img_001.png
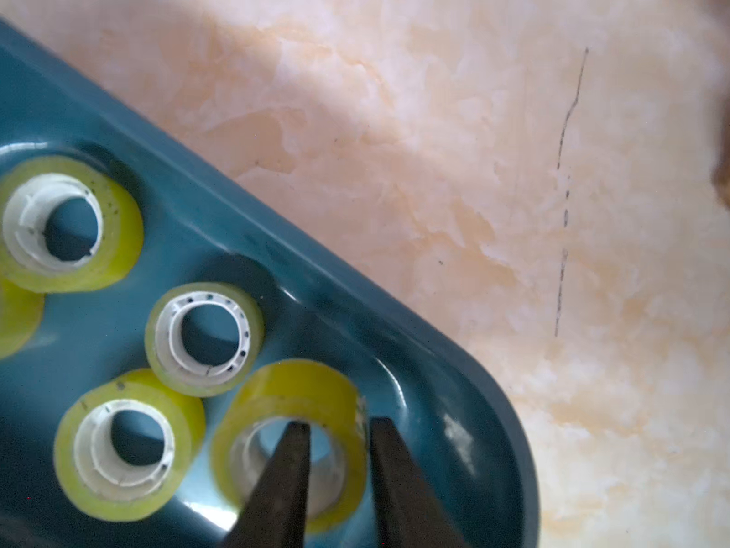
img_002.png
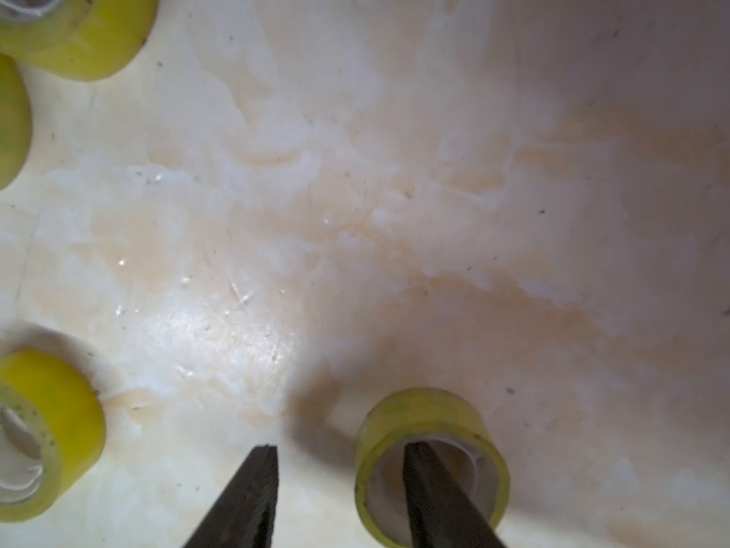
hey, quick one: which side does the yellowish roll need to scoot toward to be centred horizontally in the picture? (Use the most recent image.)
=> right
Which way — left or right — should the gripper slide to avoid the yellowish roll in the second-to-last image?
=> right
